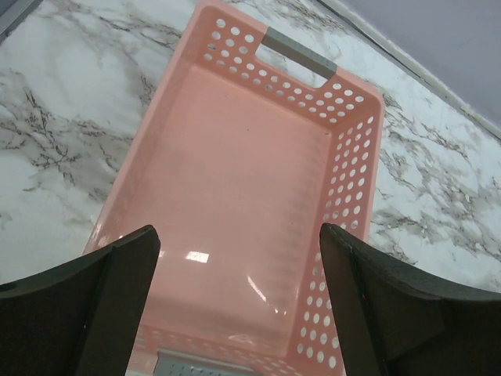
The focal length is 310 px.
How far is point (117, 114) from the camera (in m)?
0.299
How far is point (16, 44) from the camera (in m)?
0.280
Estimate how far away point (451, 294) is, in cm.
6.3
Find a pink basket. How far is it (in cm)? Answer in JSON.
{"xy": [246, 157], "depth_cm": 33.8}
